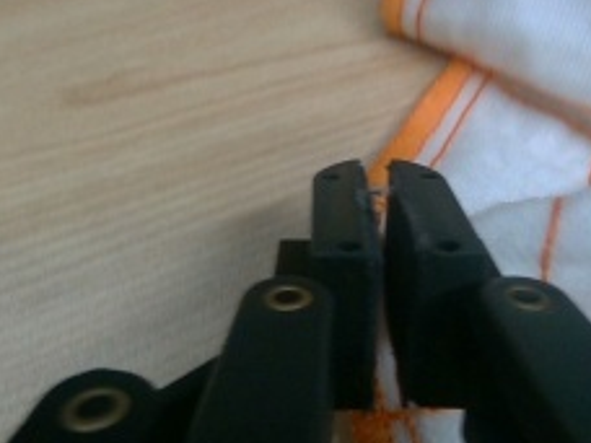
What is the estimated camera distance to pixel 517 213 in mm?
104

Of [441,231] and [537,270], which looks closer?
[441,231]

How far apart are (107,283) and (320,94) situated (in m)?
0.07

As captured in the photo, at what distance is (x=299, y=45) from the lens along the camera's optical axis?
0.15 m

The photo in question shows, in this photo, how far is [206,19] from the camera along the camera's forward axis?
6.04 inches

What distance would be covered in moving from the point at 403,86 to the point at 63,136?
85mm

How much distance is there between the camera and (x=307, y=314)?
0.07 metres

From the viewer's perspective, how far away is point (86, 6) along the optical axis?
0.503 feet

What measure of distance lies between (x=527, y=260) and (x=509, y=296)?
0.112 ft

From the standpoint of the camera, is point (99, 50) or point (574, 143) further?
point (99, 50)

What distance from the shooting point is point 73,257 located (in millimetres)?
120

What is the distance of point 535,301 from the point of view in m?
0.07

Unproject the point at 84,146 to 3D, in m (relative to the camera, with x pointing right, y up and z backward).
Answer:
(-0.049, 0.018, -0.133)

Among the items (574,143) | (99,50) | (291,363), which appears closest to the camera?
(291,363)

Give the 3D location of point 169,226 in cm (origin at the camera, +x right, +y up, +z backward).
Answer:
(-2.7, -0.1, -12.4)

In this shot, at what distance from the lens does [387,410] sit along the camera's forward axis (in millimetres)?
89

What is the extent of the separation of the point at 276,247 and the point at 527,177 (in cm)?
5.5

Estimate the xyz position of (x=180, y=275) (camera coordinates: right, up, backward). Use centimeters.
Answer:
(-2.4, -1.1, -11.9)

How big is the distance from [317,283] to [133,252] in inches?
2.35

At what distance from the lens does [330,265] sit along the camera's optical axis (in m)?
0.08

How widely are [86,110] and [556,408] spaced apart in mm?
122

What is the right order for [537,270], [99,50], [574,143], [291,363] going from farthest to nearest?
[99,50] > [574,143] > [537,270] > [291,363]

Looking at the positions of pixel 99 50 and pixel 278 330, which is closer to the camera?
pixel 278 330
